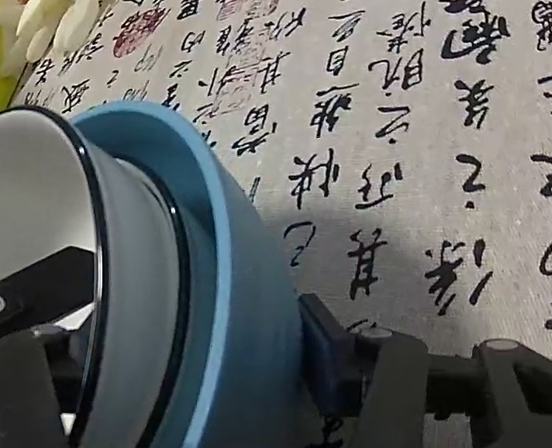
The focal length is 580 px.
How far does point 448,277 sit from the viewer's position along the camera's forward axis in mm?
160

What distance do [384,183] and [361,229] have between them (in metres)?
0.017

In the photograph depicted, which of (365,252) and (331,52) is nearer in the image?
(365,252)

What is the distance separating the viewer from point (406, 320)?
0.531ft

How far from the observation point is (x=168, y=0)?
0.347 metres

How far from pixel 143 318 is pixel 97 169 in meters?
0.032

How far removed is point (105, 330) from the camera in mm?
96

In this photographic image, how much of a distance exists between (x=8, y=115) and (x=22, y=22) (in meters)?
0.346

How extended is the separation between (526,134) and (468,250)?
0.041 m

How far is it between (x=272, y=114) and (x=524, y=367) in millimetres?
169

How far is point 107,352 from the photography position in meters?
0.095

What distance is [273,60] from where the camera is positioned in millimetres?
252

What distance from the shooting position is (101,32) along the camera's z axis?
37.9 centimetres

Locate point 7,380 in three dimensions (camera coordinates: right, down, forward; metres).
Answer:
(-0.039, 0.024, 0.078)

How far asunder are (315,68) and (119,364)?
16.8 centimetres

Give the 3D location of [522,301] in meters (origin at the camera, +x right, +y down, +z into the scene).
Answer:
(0.066, 0.021, 0.144)

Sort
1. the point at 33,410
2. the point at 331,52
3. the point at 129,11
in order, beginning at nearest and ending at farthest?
the point at 33,410
the point at 331,52
the point at 129,11

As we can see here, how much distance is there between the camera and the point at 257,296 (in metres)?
0.108

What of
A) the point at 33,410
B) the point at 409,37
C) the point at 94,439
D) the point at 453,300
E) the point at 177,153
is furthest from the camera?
the point at 409,37

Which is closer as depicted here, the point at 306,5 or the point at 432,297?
the point at 432,297

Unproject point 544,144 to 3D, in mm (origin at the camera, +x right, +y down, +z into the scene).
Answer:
(81, -22, 158)

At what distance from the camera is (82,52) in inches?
15.06

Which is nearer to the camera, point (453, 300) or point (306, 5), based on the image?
point (453, 300)
